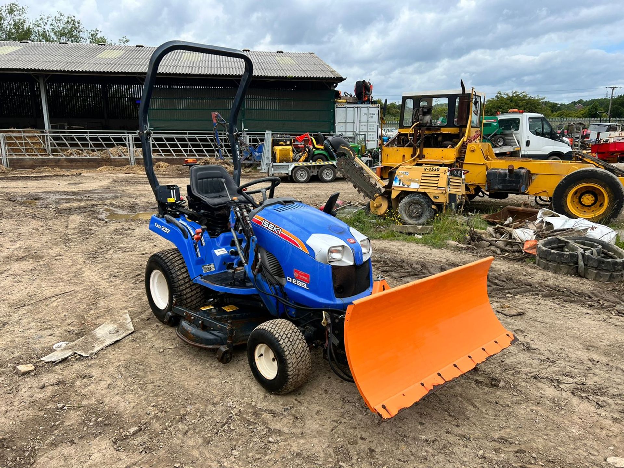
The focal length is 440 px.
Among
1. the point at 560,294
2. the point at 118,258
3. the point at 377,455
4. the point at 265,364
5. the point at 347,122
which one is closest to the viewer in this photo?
the point at 377,455

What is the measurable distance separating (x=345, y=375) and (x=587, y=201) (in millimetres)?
6892

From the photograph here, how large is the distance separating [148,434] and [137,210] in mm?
7648

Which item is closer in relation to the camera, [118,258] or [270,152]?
[118,258]

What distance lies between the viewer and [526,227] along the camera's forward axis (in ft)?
23.2

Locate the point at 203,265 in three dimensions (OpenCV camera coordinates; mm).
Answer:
(-932, 266, 3785)

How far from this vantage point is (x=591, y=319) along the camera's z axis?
4336mm

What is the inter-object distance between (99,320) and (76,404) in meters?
1.38

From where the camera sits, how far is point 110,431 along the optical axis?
2686 mm

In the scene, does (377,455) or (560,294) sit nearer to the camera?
(377,455)

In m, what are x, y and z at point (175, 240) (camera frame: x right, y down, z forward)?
(-1.24, 0.06, 4.01)

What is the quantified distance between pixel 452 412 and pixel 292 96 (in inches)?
789

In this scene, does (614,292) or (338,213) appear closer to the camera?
(614,292)

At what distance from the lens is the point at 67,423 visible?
2758mm

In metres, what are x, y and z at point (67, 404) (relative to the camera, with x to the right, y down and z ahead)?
(-1.63, 1.14, 2.94)

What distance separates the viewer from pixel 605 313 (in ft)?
14.7

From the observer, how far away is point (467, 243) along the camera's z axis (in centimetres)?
681

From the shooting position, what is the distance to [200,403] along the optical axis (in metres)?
2.97

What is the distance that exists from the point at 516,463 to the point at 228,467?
62.2 inches

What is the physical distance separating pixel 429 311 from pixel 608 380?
1.50m

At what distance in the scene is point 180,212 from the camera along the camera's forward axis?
421cm

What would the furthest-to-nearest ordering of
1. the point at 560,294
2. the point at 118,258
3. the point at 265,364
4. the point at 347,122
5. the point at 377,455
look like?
the point at 347,122
the point at 118,258
the point at 560,294
the point at 265,364
the point at 377,455

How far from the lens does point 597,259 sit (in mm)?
5379
